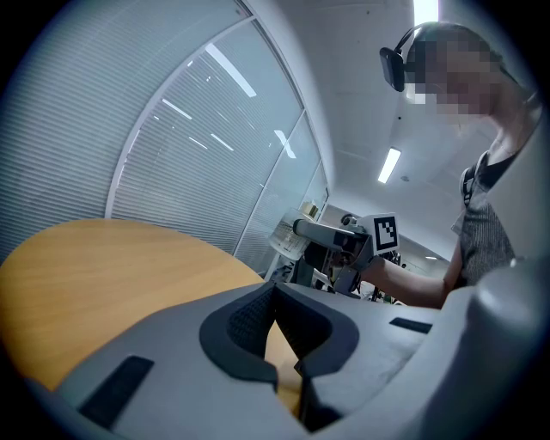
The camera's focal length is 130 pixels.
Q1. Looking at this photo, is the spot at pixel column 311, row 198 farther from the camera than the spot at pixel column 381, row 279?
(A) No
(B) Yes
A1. (B) Yes

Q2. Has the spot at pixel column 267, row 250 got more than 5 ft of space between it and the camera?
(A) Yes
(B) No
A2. (A) Yes

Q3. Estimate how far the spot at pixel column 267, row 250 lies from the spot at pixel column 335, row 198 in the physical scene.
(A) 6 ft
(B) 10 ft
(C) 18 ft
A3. (B) 10 ft

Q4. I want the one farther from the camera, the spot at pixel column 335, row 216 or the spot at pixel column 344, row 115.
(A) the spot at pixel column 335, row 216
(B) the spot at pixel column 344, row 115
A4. (A) the spot at pixel column 335, row 216

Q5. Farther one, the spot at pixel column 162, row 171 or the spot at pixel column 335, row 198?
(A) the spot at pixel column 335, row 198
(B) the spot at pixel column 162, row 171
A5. (A) the spot at pixel column 335, row 198

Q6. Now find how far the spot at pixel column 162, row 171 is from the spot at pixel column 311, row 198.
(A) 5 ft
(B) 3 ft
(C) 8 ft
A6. (C) 8 ft

